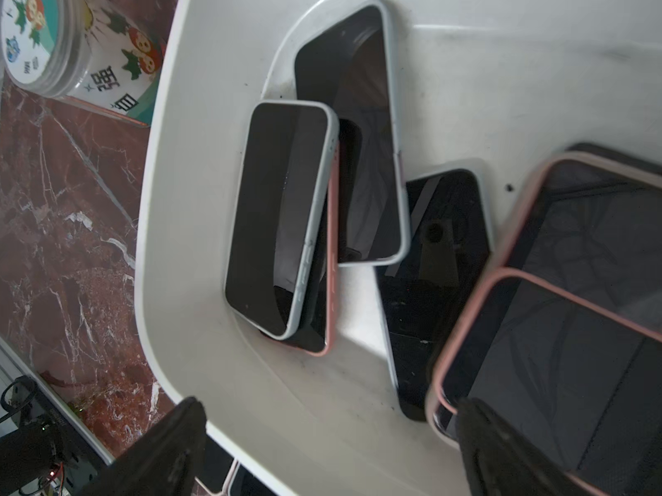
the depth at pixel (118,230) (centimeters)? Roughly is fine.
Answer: 31cm
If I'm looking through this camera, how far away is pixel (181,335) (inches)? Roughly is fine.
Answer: 8in
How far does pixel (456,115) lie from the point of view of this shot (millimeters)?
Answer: 173mm
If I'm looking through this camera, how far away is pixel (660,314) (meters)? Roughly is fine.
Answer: 0.13m
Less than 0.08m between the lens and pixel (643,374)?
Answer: nope
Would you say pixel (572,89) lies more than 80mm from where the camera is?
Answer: yep
